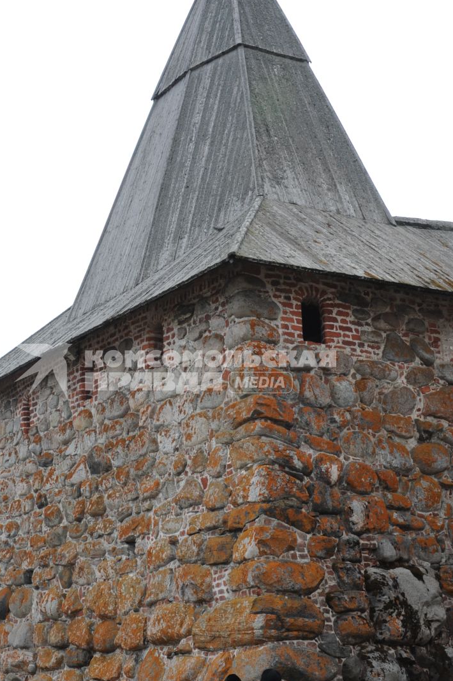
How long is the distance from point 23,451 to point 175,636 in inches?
190

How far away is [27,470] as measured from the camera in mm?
13047

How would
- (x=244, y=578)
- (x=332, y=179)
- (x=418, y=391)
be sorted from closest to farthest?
1. (x=244, y=578)
2. (x=418, y=391)
3. (x=332, y=179)

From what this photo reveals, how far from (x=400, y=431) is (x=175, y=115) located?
5.95 meters

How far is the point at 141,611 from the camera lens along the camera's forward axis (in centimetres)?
991

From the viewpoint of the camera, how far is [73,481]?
11.8 m

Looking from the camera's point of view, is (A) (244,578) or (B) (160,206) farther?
(B) (160,206)

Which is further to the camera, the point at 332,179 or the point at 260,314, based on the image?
the point at 332,179

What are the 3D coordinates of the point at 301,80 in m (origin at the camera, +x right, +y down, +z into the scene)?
(1.00, -3.50, 13.49)

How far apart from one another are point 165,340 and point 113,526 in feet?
7.07

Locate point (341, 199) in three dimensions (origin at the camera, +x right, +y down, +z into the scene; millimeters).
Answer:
(1377, -1686, 12025)

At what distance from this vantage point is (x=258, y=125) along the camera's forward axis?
12164mm

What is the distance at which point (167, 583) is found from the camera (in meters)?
9.59

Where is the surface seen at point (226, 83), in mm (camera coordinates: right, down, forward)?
(-10, -3369, 13114)

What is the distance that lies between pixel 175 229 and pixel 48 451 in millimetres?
3275

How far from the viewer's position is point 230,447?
363 inches

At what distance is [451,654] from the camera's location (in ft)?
31.0

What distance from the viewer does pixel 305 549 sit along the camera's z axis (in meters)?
8.79

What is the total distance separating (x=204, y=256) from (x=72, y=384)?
3125mm

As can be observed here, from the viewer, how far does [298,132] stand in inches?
492

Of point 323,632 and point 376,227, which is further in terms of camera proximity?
point 376,227

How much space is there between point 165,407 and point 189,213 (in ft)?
9.41

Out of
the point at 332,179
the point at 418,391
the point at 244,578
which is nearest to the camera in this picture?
the point at 244,578
